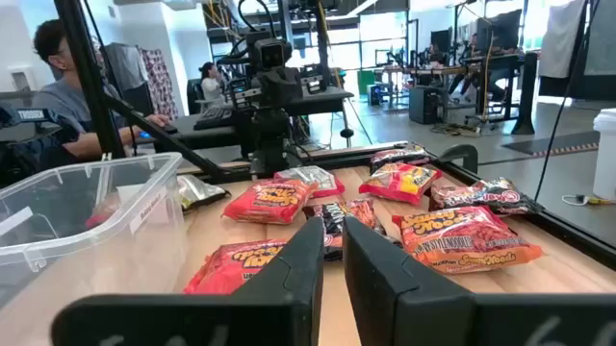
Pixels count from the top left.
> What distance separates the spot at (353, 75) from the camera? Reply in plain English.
229.2 inches or so.
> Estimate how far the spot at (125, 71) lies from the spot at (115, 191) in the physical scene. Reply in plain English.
About 96.7 inches, straight-line.
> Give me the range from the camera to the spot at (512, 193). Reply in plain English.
The camera is 17.8 inches from the spot at (512, 193).
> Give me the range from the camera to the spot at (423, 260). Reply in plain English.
Maybe 14.2 inches.
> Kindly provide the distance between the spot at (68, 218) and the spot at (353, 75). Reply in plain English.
Roughly 230.2 inches in a straight line.
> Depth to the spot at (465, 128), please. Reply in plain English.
183.7 inches, roughly.
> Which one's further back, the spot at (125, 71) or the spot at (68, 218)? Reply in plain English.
The spot at (125, 71) is more distant.
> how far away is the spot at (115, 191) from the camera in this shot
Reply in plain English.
Looks like 17.4 inches.
